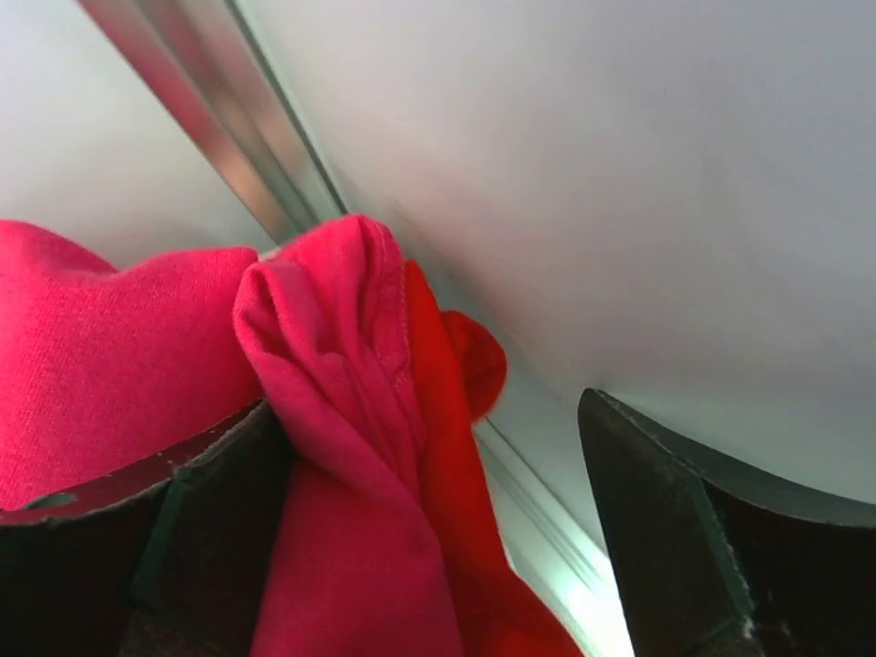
1. my fingertips and the cloth at (129,362): how far apart? I need it in cm.
7.6cm
